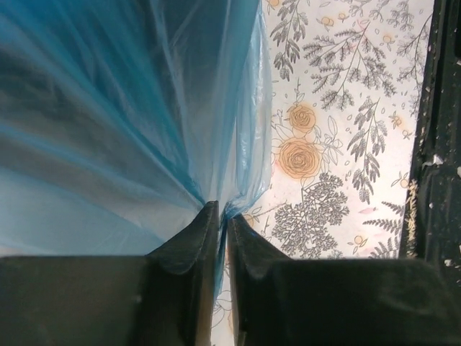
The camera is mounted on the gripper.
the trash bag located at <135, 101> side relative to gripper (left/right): left
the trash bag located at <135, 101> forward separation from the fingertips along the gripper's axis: 14.2 cm
